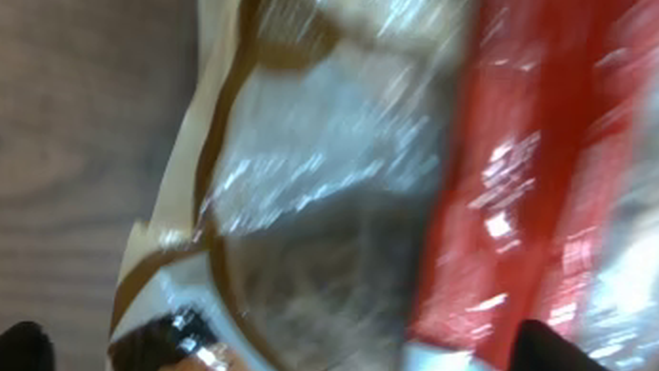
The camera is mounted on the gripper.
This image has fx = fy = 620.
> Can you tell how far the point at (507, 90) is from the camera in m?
0.13 metres
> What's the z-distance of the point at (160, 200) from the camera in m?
0.15 metres
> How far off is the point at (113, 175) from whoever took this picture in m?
0.16 metres
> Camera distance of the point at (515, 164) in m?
0.14 metres
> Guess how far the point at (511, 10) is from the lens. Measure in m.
0.13 metres
